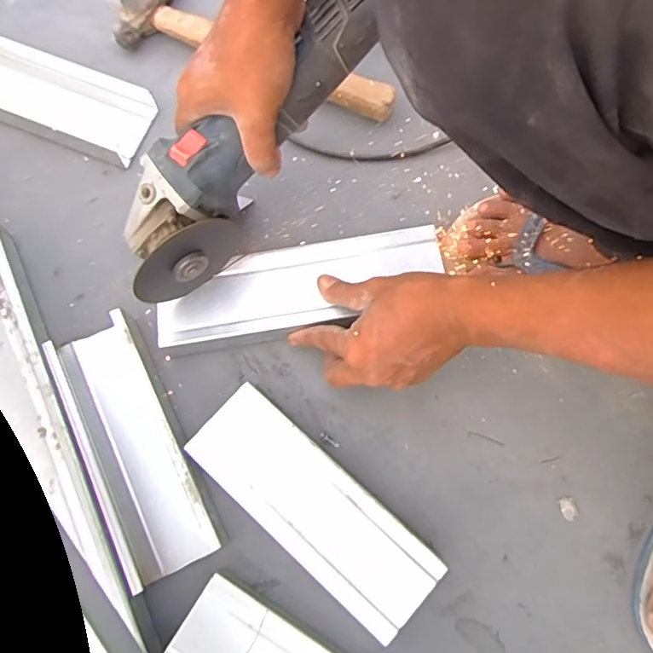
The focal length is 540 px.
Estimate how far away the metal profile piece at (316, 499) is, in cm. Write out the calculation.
Endpoints: (215, 412), (418, 608)
Physical span: about 22.7 cm
Span in the image = sqrt((418 - 215)^2 + (608 - 412)^2) = 282 px
Depth = focal length * physical span / span in the image = 540 * 22.7 / 282 = 43.5 cm
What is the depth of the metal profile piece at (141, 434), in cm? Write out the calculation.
Endpoints: (91, 335), (179, 571)
Physical span: about 21.0 cm
Span in the image = sqrt((179 - 91)^2 + (571 - 335)^2) = 252 px
Depth = focal length * physical span / span in the image = 540 * 21.0 / 252 = 45.0 cm
